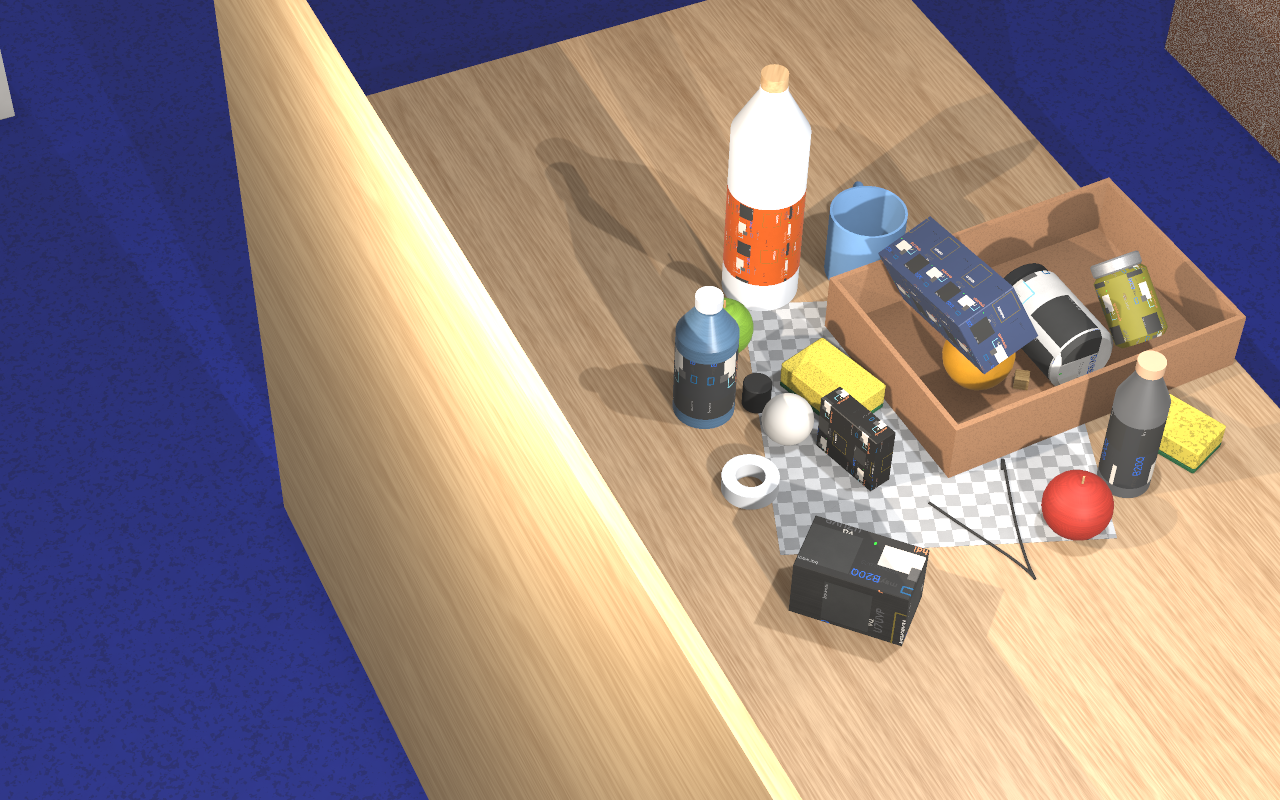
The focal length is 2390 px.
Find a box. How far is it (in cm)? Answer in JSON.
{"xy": [858, 580], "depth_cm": 236.4}
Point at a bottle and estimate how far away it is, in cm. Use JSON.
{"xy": [705, 362], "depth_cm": 252.9}
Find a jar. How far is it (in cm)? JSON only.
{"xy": [1059, 326], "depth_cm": 260.6}
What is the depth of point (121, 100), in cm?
408.2
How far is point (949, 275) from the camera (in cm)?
256.2
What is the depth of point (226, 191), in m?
3.926
